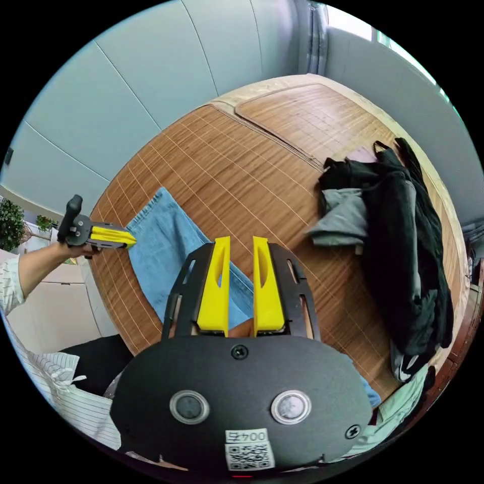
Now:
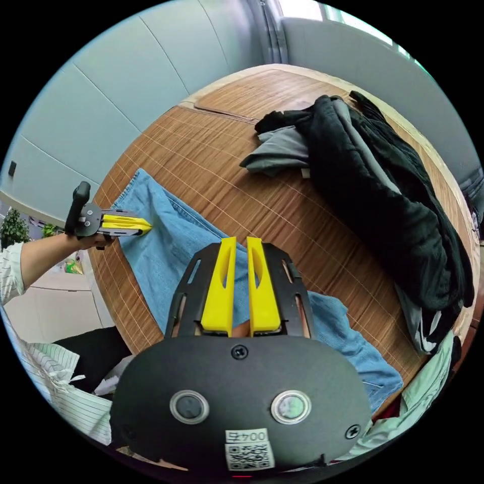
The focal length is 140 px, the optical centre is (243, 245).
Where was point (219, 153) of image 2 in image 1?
[274, 199]
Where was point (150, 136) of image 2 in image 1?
[174, 139]
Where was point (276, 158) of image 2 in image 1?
[342, 236]
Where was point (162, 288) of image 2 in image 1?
hidden
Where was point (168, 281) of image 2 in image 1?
hidden
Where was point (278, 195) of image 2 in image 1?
[332, 271]
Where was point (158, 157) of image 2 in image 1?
[186, 175]
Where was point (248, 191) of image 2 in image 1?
[306, 261]
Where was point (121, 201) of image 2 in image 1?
[136, 226]
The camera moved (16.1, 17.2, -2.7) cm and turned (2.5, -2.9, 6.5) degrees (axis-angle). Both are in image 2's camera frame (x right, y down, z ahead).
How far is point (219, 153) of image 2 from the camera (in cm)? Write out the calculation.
In image 1: (274, 199)
Lens distortion: too large to triangulate
Estimated depth ≈ 38.0 cm
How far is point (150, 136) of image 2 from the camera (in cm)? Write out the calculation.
In image 1: (174, 139)
Lens distortion: too large to triangulate
Estimated depth ≈ 47.5 cm
